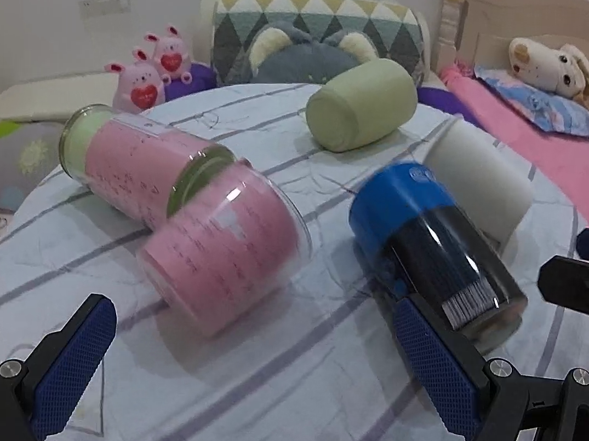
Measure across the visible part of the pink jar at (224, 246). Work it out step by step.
Real span: about 5.9 cm
Edge pixels: (186, 205), (267, 293)
Span in pixels = sqrt((267 - 186)^2 + (293 - 205)^2) = 120 px
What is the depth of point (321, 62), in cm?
83.6
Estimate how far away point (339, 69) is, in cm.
83.4
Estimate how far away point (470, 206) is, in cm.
21.0
